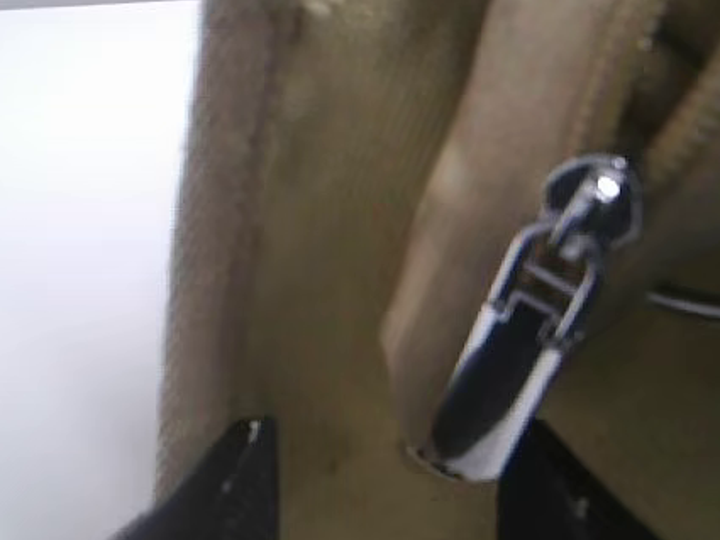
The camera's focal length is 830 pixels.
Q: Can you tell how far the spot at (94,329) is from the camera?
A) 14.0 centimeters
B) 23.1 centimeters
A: B)
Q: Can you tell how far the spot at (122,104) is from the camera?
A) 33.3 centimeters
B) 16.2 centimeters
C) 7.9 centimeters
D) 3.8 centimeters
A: A)
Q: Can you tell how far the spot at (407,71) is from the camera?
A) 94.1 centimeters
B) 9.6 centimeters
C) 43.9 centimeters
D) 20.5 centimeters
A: B)
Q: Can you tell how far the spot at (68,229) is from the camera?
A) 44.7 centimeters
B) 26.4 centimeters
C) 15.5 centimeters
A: B)
